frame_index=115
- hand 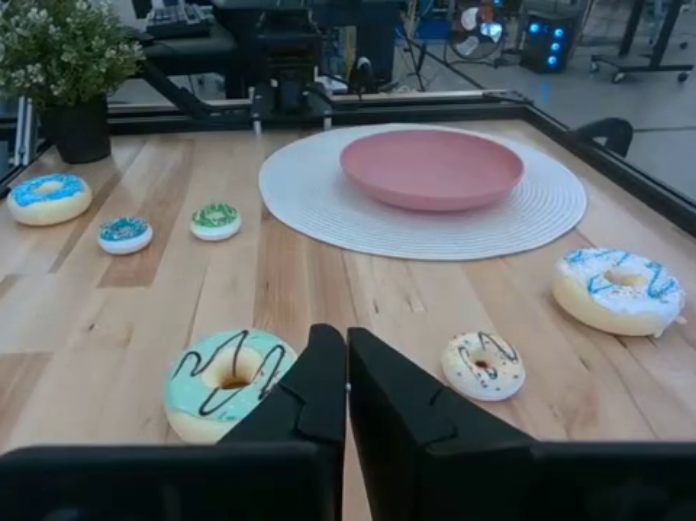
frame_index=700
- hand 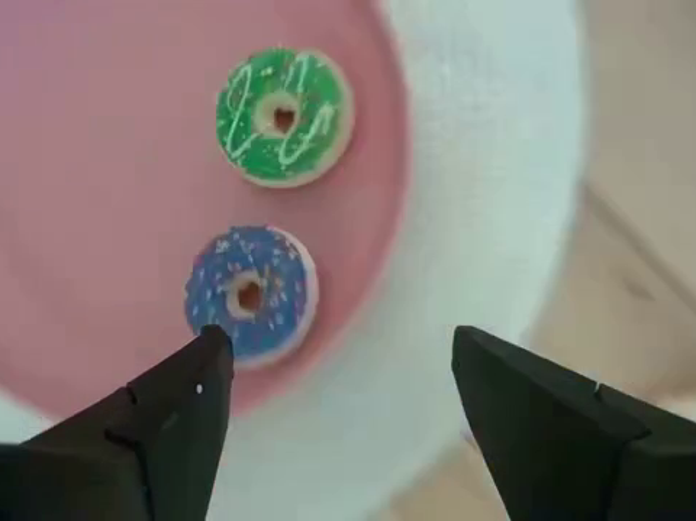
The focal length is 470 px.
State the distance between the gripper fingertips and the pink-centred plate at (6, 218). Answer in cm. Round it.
16 cm.
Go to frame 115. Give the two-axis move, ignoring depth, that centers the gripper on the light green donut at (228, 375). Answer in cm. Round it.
Left 5 cm, down 10 cm.
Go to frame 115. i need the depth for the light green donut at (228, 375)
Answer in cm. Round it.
27 cm.
